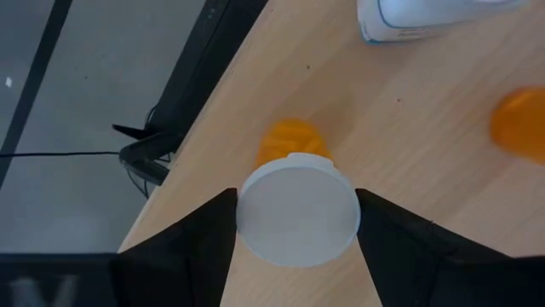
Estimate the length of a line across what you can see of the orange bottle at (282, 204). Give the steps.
True size ≈ 4.1 cm
Edge pixels: (239, 232), (337, 170)
Apparent size = √((337 − 239)² + (232 − 170)²) = 116 px
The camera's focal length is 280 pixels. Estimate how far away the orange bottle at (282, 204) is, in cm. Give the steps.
Distance = focal length × true size / apparent size = 280 × 4.1 / 116 = 9.9 cm
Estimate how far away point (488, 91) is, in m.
0.146
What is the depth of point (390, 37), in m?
0.129
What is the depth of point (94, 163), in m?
1.369
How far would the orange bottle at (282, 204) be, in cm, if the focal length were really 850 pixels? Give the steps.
Distance = focal length × true size / apparent size = 850 × 4.1 / 116 = 30.0 cm
